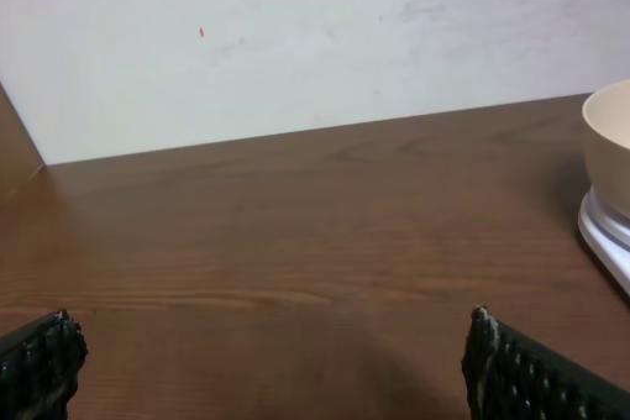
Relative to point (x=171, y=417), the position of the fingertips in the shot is higher.
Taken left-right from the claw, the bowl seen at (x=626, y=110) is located 0.281 meters to the right.
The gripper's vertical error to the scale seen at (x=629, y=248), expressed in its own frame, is 0.071 meters down.
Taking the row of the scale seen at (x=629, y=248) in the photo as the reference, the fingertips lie below it.
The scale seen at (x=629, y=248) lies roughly 0.283 meters from the fingertips.
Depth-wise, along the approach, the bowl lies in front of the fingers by 0.246 meters.
